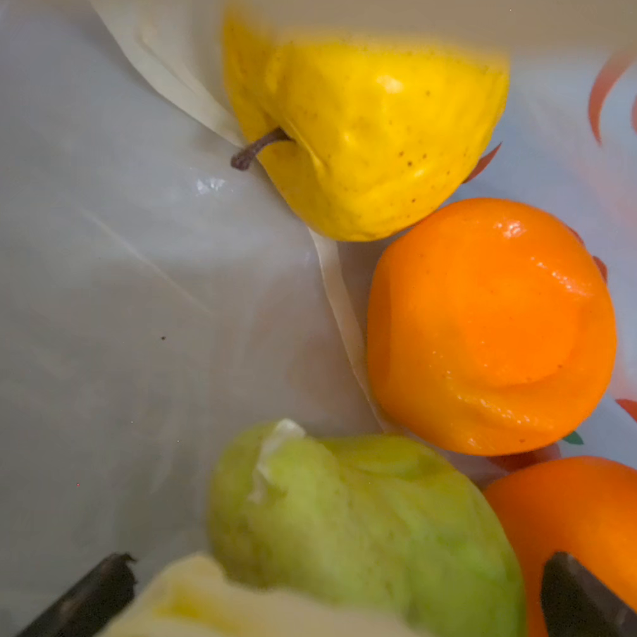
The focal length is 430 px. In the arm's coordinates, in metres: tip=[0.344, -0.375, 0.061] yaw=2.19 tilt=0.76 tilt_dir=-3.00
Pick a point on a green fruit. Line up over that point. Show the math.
Green fruit: pixel (358, 529)
Where the gripper would land: (335, 581)
Gap right in the image: about -0.008 m, ignoring height (the point only appears right of the landing spot because of the viewpoint)
Gap up in the image: about 0.016 m
Image right, in the arm's axes = (cos(yaw), sin(yaw)) = (cos(2.19), sin(2.19)) = (-0.580, 0.814)
Image up, in the arm's axes = (-sin(yaw), cos(yaw)) = (-0.814, -0.580)
Move = gap right * image right + gap up * image up = -0.008 * (-0.580, 0.814) + 0.016 * (-0.814, -0.580) = (-0.008, -0.016) m
New position = tip + move = (0.344, -0.375) + (-0.008, -0.016) = (0.336, -0.391) m
Length of the move = sqrt((-0.008)^2 + (-0.016)^2) = 0.018 m
Already lined up (within 0.02 m)? 0.018 < 0.02, so yes
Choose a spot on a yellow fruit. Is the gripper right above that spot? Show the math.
Yellow fruit: pixel (371, 134)
Where the gripper would land: (335, 581)
Gap right in the image: about 0.002 m
Gap up in the image: about 0.092 m
Image right, in the arm's axes = (cos(yaw), sin(yaw)) = (cos(2.19), sin(2.19)) = (-0.580, 0.814)
Image up, in the arm's axes = (-sin(yaw), cos(yaw)) = (-0.814, -0.580)
Move = gap right * image right + gap up * image up = 0.002 * (-0.580, 0.814) + 0.092 * (-0.814, -0.580) = (-0.076, -0.052) m
New position = tip + move = (0.344, -0.375) + (-0.076, -0.052) = (0.268, -0.427) m
Length of the move = sqrt((-0.076)^2 + (-0.052)^2) = 0.092 m
Lined up (within 0.02 m)? 0.092 >= 0.02, so no
